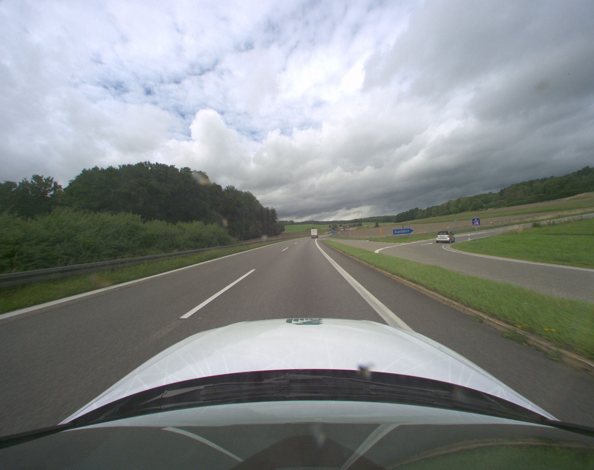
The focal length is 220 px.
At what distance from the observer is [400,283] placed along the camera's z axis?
673 cm

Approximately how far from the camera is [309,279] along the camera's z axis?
7635 millimetres

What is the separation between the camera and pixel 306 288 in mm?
6454

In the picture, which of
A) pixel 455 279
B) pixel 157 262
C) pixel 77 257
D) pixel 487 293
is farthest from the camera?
pixel 157 262

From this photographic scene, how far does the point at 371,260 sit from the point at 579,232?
80.4 feet

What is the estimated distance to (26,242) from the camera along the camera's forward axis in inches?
267

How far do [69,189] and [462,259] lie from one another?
97332mm

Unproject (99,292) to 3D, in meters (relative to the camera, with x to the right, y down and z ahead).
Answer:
(-5.88, 1.68, 6.47)

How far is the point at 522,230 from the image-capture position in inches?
1078

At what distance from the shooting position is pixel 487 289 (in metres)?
4.50

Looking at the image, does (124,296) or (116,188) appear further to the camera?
(116,188)

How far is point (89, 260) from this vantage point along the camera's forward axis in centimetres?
821

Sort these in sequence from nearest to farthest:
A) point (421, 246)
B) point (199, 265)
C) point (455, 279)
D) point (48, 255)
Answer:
point (455, 279) → point (48, 255) → point (199, 265) → point (421, 246)

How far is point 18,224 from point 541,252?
2484cm

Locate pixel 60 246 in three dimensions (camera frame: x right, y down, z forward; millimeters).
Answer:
(-7932, 426, 7328)

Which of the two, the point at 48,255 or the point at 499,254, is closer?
the point at 48,255

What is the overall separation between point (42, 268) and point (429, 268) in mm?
12284

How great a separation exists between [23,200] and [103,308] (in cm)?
8701

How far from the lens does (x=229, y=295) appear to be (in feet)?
18.7

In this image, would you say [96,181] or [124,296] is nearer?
[124,296]

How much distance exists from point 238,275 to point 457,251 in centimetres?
1631

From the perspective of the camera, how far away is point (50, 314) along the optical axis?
4.60 meters

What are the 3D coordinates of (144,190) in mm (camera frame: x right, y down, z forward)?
(-45372, -12462, 64510)
